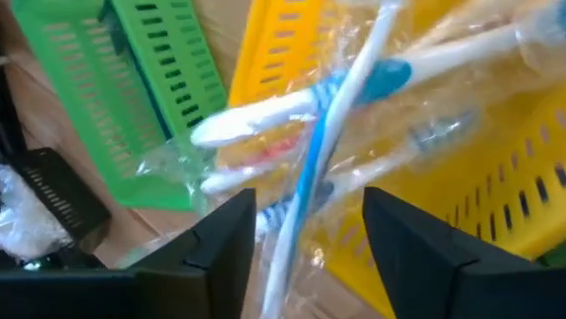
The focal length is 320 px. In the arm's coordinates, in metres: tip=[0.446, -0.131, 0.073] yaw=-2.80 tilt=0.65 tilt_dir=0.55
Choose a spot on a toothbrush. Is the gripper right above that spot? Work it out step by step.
Toothbrush: pixel (328, 130)
Spot straight below the gripper: (315, 198)
Gap right in the picture ≈ 0.001 m
Gap up in the picture ≈ 0.025 m
Picture right, in the arm's axes = (cos(yaw), sin(yaw)) = (cos(-2.80), sin(-2.80)) = (-0.942, -0.335)
Picture up, in the arm's axes = (-sin(yaw), cos(yaw)) = (0.335, -0.942)
Move = gap right × picture right + gap up × picture up = 0.001 × (-0.942, -0.335) + 0.025 × (0.335, -0.942) = (0.007, -0.024) m
Goal = tip + move = (0.446, -0.131) + (0.007, -0.024) = (0.453, -0.155) m
Distance to move = √(0.007² + (-0.024)²) = 0.025 m
Lined up (within 0.02 m)? 0.025 ≥ 0.02, so no
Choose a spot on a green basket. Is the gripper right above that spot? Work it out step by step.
Green basket: pixel (107, 99)
Spot straight below the gripper: (315, 198)
Gap right in the picture ≈ -0.196 m
Gap up in the picture ≈ -0.014 m, ignoring height (the point only appears above the landing spot because of the viewpoint)
Picture right, in the arm's axes = (cos(yaw), sin(yaw)) = (cos(-2.80), sin(-2.80)) = (-0.942, -0.335)
Picture up, in the arm's axes = (-sin(yaw), cos(yaw)) = (0.335, -0.942)
Move = gap right × picture right + gap up × picture up = -0.196 × (-0.942, -0.335) + (-0.014) × (0.335, -0.942) = (0.180, 0.079) m
Goal = tip + move = (0.446, -0.131) + (0.180, 0.079) = (0.626, -0.052) m
Distance to move = √(0.180² + 0.079²) = 0.197 m
Lined up (within 0.02 m)? 0.197 ≥ 0.02, so no
